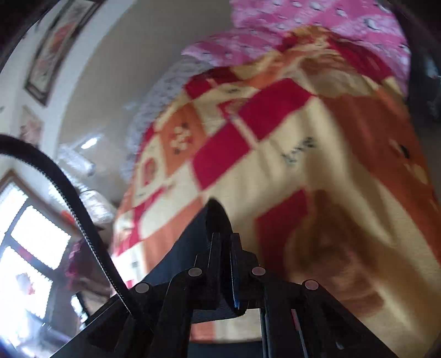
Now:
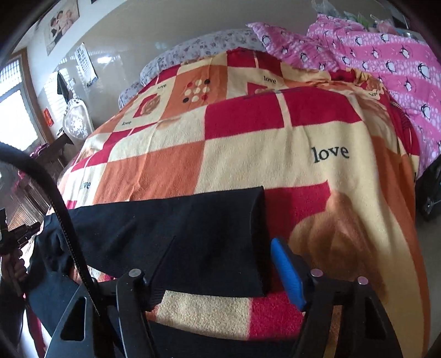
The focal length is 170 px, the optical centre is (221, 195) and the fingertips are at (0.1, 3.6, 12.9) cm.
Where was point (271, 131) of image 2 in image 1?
[245, 159]
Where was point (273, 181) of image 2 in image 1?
[263, 206]
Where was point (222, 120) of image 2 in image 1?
[206, 167]
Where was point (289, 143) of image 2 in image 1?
[263, 161]
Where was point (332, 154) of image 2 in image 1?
[300, 151]
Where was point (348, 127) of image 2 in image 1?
[304, 112]
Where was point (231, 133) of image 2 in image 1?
[217, 177]
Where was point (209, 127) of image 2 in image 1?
[200, 179]
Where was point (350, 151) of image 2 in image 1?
[315, 137]
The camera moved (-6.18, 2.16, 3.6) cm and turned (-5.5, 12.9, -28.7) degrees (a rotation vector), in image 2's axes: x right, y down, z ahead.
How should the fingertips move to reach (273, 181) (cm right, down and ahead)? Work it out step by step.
Match in image 1: (263, 206)
Lens distortion: small
Without the rotation = (263, 206) rotated by (5.5, -12.9, 28.7) degrees = (219, 199)
Disparity in x = 219 - 273 = -54 px
Pixels from centre = 219 - 221 = -2 px
Depth = (focal length * move right - pixels from centre * move ahead) / disparity = (170 * (-6.18) - (-2) * 3.6) / (-54) = (-1050.6 - (-7.2)) / (-54) = -1043.4 / (-54) = 19.3 cm
Right of the camera ≈ 6.1 cm
Down from the camera ≈ -1.6 cm
From the fingertips = (right, down, depth) - fingertips = (6.1, -1.6, 19.3) - (0.1, 3.6, 12.9) = (6.0, -5.2, 6.4) cm
Between the fingers? no
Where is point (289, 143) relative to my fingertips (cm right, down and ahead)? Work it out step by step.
Match in image 1: (263, 161)
Lens distortion: too large to triangulate
Depth by eye ≈ 21.1 cm
Right of the camera ≈ 9.2 cm
Down from the camera ≈ -7.2 cm
From the fingertips = (right, down, depth) - fingertips = (9.2, -7.2, 21.1) - (0.1, 3.6, 12.9) = (9.1, -10.8, 8.2) cm
Between the fingers? no
